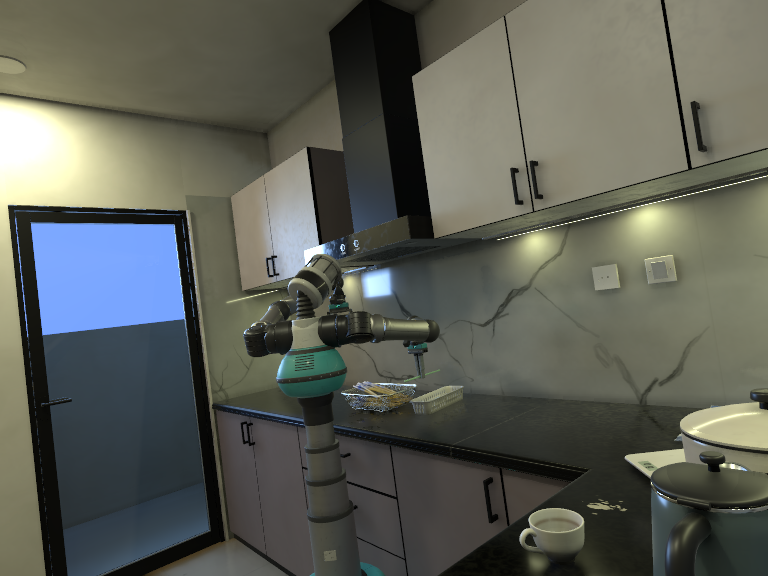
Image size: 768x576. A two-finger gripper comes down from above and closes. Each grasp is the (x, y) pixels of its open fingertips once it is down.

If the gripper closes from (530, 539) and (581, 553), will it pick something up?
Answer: Yes

